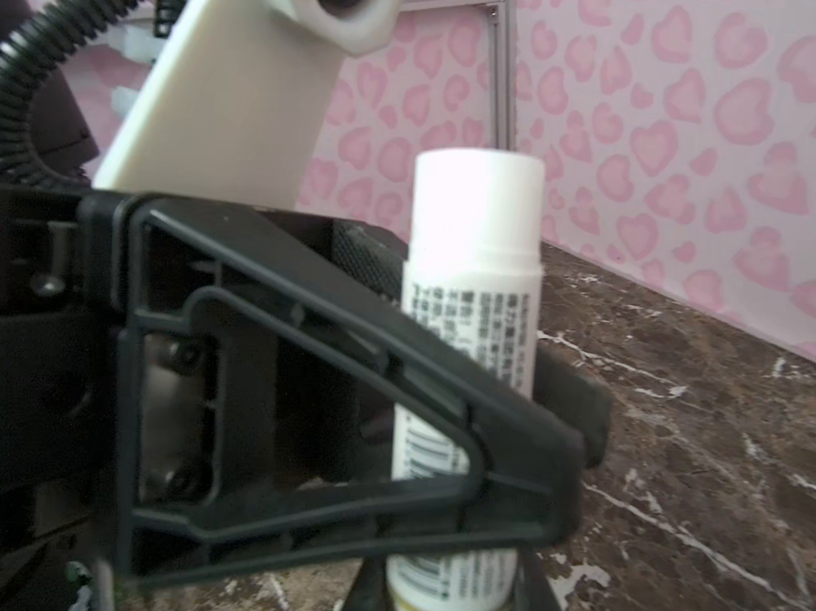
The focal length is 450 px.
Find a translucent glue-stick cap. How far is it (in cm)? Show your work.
Position in the image: (475, 189)
Endpoints: (413, 204), (541, 212)
Apparent span = √((541 - 413)² + (212 - 204)²) = 128 px
Physical span ≈ 2.2 cm
Depth = focal length × physical span / apparent span = 450 × 2.2 / 128 = 7.7 cm
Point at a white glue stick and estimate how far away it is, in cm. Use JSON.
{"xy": [471, 271], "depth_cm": 7.2}
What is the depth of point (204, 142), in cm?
10.5
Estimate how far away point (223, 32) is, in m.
0.096
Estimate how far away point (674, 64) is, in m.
0.583
